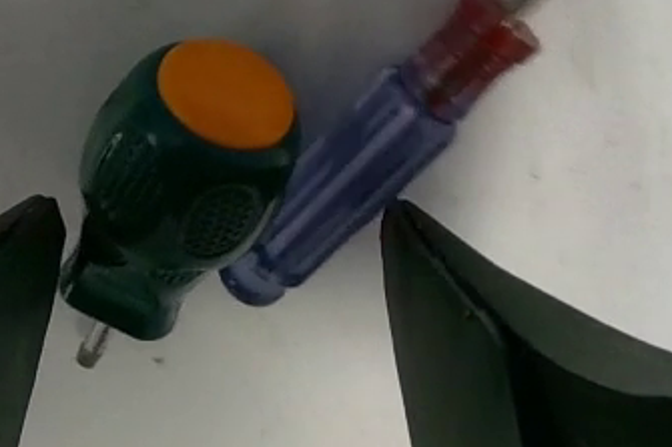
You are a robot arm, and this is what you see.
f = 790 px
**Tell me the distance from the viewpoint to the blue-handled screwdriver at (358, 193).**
~14.3 centimeters.

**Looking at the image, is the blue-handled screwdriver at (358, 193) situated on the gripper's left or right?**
Right.

